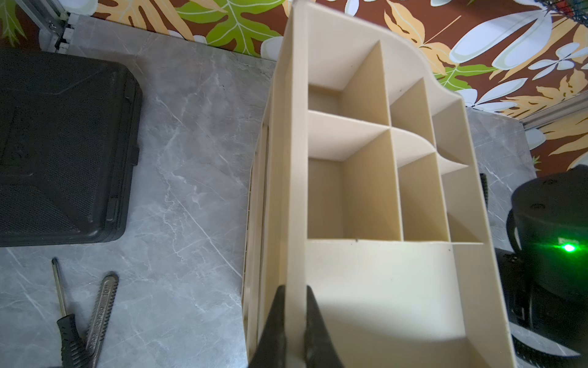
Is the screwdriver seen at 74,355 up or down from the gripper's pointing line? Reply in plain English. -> Go down.
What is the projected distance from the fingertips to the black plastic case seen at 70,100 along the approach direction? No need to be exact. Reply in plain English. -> It's 22cm.
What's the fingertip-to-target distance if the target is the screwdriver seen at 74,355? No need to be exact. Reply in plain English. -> approx 33cm
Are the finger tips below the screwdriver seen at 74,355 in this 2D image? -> No.
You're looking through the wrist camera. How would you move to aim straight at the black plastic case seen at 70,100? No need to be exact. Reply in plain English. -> 28cm to the left and 6cm up.
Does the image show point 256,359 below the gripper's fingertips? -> Yes.
